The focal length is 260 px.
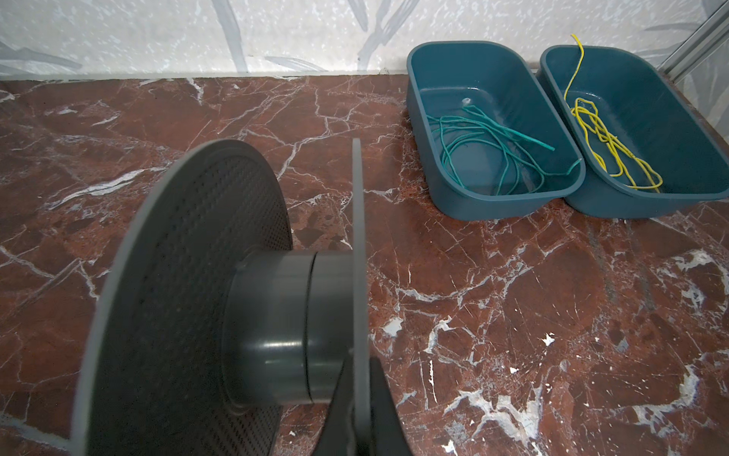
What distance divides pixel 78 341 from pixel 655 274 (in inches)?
23.91

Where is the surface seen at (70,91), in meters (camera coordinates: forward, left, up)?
(0.374, 0.429, 0.185)

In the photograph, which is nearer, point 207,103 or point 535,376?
point 535,376

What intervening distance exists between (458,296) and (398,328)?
0.239 feet

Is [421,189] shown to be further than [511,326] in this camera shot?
Yes

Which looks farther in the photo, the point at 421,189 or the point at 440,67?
the point at 440,67

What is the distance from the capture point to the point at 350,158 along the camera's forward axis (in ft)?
1.13

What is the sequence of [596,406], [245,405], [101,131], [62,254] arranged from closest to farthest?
[245,405] → [596,406] → [62,254] → [101,131]

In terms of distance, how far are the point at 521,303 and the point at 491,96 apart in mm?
293

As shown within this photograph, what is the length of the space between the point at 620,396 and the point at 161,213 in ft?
1.23

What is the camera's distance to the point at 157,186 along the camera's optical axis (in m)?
0.08

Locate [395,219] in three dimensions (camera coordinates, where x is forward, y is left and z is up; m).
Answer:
(0.309, -0.038, 0.008)

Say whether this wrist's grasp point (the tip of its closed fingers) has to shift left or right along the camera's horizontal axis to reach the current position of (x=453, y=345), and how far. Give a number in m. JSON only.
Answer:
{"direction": "right", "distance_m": 0.089}

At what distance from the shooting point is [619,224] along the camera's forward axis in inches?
12.73

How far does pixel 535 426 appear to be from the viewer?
227 mm

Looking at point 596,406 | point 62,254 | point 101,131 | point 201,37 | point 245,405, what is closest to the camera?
point 245,405

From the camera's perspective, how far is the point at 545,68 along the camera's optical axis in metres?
0.34

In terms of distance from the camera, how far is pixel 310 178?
0.33 meters

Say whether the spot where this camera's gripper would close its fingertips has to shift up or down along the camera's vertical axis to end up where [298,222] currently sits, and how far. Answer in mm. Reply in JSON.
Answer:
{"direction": "up", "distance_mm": 56}

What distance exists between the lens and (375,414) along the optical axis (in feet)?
0.22

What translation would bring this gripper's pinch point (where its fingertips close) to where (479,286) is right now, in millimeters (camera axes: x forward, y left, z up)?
(184, -127, -10)

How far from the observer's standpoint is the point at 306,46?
0.42 meters

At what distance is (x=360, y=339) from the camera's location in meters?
0.07

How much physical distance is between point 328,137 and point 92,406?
0.34 m

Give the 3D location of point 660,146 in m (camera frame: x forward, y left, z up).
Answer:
(0.342, -0.397, 0.101)

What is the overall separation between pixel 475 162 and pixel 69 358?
0.48 metres

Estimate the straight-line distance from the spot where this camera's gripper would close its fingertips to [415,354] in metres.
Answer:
0.17
